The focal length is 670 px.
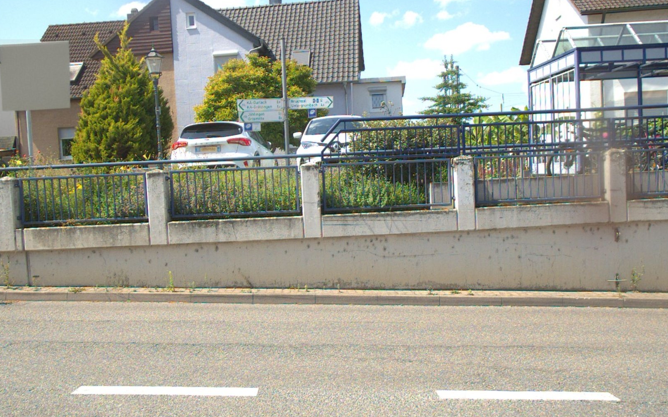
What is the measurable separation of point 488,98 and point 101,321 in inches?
1943

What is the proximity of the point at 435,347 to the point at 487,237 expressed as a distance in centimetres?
416

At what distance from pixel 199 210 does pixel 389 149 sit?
3401 mm

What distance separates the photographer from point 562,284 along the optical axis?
11380 millimetres

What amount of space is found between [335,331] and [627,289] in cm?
582

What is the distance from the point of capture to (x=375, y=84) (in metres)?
32.5

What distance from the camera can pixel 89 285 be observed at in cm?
1113

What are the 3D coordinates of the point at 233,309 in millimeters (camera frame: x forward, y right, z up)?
(10165, -1535, -1468)

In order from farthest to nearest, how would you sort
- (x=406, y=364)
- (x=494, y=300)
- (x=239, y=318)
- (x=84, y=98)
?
(x=84, y=98)
(x=494, y=300)
(x=239, y=318)
(x=406, y=364)

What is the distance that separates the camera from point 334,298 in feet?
35.2

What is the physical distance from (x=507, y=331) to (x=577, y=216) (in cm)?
359

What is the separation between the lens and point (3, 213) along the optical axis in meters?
11.0

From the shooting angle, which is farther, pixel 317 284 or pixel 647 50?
pixel 647 50

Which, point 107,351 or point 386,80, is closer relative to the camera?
point 107,351

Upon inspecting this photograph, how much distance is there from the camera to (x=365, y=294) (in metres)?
10.8

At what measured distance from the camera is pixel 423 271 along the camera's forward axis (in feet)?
36.8

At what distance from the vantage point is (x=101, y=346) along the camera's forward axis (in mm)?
7121

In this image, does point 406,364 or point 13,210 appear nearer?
point 406,364

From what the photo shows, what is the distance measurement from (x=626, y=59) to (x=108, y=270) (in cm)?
1088

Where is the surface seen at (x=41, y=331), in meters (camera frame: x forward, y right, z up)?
(8.04, -3.55, -1.43)

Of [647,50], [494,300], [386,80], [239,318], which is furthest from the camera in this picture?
[386,80]

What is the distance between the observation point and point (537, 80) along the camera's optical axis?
16.4 metres

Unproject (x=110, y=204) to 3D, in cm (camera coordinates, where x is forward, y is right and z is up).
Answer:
(1136, -382, 6)
